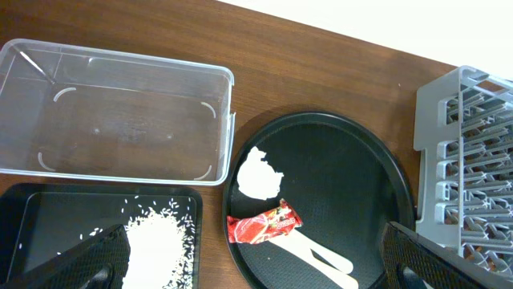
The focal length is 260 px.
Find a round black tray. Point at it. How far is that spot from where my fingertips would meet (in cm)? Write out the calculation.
Where the fingertips would meet: at (256, 237), depth ~ 9.5 cm
Round black tray: at (345, 187), depth ~ 50.3 cm
Ahead = object depth - fingertip depth = 50.3 - 9.5 = 40.8 cm
Right of the fingertips ~ 16.7 cm
Down from the fingertips ~ 4.8 cm
Straight-line distance = sqrt(ahead**2 + right**2 + down**2) = sqrt(40.8**2 + 16.7**2 + 4.8**2) = 44.3 cm
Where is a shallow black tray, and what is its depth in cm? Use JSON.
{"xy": [50, 213], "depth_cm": 38.8}
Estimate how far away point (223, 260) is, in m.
0.42
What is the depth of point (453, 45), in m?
0.60
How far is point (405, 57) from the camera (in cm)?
63.5
